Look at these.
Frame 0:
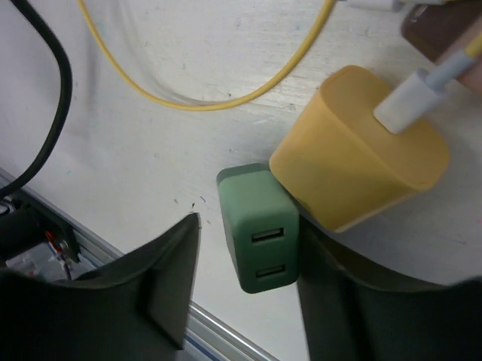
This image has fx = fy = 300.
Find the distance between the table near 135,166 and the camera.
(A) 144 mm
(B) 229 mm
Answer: (B) 229 mm
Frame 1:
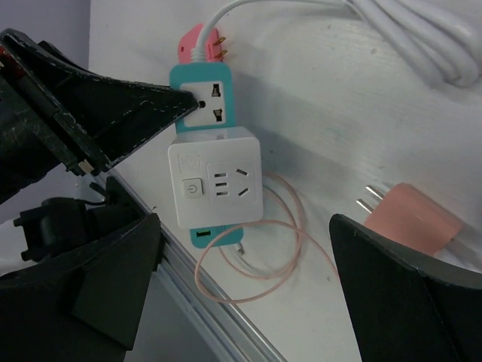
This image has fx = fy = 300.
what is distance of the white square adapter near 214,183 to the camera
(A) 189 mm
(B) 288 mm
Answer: (A) 189 mm
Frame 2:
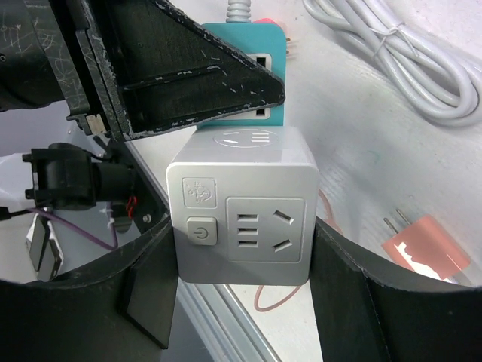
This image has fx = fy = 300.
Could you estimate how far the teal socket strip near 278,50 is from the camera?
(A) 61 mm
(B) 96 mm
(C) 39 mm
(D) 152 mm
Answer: (D) 152 mm
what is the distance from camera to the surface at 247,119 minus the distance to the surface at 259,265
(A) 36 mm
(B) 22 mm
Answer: (A) 36 mm
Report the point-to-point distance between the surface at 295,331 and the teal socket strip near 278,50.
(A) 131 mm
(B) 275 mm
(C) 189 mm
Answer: (B) 275 mm
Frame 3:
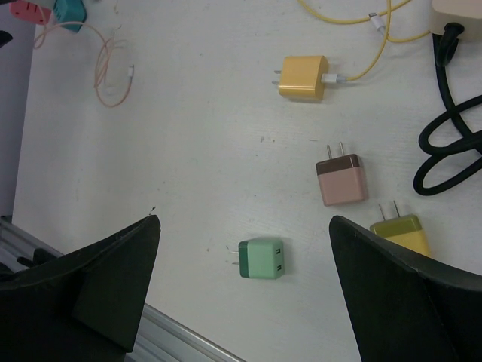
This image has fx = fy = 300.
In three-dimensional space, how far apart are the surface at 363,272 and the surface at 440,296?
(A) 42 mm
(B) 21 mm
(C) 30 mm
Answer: (A) 42 mm
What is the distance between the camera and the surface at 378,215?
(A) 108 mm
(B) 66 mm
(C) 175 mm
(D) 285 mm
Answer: (D) 285 mm
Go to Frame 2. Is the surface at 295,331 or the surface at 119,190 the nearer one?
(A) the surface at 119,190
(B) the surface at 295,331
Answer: (B) the surface at 295,331
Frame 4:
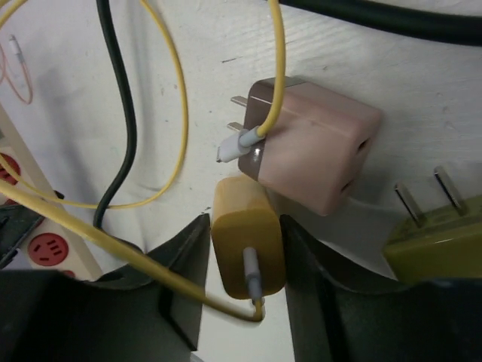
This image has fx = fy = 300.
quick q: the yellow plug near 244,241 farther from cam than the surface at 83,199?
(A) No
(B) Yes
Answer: (A) No
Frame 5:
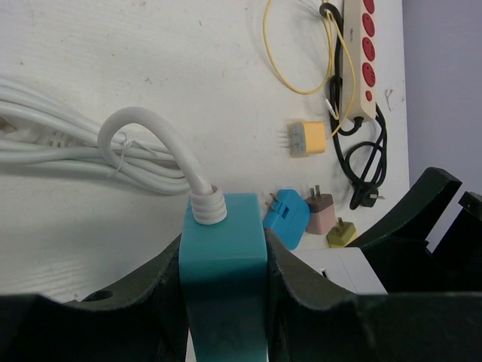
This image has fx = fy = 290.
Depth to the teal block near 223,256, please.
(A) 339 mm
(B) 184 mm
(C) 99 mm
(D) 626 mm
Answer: (C) 99 mm
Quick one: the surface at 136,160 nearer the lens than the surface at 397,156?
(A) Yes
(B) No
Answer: (A) Yes
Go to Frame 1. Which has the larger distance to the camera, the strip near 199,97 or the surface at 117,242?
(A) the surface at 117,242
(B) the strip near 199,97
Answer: (B) the strip near 199,97
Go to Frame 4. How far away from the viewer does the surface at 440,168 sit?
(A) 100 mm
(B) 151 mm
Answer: (A) 100 mm
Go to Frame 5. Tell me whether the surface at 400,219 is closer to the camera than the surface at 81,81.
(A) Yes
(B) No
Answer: (A) Yes
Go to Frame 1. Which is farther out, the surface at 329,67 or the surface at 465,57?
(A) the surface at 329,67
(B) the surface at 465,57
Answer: (A) the surface at 329,67
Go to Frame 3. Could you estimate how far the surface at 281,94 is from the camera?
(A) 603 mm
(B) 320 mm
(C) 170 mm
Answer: (B) 320 mm
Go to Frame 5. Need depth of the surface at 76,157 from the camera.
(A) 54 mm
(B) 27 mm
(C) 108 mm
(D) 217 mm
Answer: (D) 217 mm
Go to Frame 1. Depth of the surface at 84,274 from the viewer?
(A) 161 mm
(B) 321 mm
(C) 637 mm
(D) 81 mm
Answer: (D) 81 mm
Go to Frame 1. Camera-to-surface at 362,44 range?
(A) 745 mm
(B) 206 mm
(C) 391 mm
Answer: (B) 206 mm
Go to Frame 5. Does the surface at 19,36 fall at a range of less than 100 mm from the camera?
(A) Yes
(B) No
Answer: (B) No
